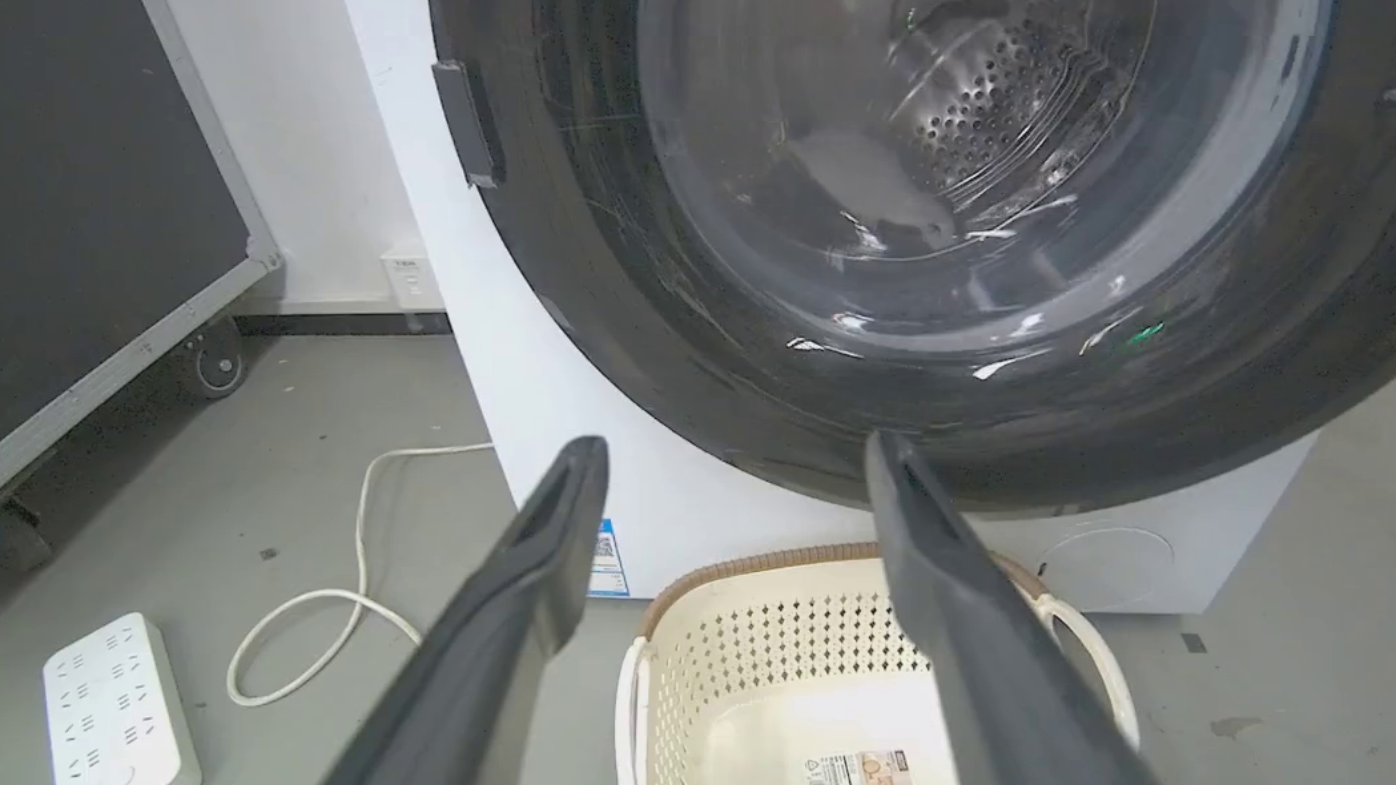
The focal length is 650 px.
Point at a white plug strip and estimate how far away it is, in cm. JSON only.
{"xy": [125, 764], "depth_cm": 52.7}
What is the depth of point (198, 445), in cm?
93.4
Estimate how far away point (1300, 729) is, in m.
0.520
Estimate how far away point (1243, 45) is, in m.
0.307
